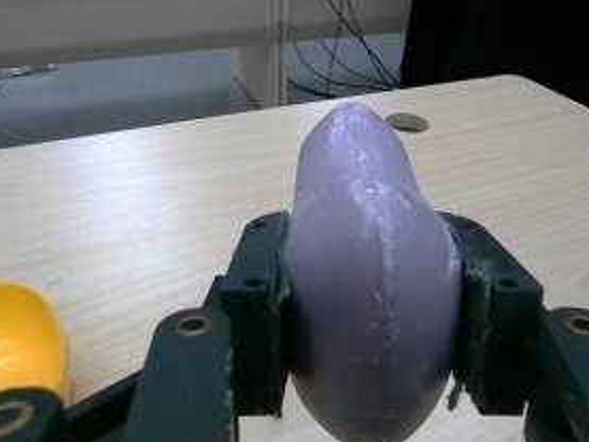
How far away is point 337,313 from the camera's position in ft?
0.244

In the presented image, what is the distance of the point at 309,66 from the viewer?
2.424m

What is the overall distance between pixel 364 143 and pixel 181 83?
266.7 centimetres

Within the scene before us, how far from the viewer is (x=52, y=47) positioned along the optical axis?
5.407 feet

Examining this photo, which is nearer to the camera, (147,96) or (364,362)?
(364,362)

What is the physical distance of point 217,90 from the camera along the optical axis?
250.9 cm

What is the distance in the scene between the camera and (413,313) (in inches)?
2.81

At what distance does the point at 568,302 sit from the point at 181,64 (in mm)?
2831

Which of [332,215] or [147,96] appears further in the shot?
[147,96]

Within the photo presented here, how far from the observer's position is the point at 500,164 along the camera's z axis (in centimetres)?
45.7

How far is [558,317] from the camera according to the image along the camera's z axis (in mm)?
68

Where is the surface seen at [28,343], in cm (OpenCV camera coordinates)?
(-13.6, 6.3, 24.6)

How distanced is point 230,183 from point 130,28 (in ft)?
5.045

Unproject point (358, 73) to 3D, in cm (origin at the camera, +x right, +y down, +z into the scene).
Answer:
(32.2, -74.1, 228.8)

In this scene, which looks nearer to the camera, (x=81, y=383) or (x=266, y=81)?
(x=81, y=383)

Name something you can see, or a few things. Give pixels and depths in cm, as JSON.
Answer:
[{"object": "smooth lilac eggplant-shaped toy", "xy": [368, 281], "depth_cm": 7.1}, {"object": "table", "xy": [139, 194], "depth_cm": 40.1}]

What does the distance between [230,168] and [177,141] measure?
0.256 feet

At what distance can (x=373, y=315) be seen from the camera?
0.070m
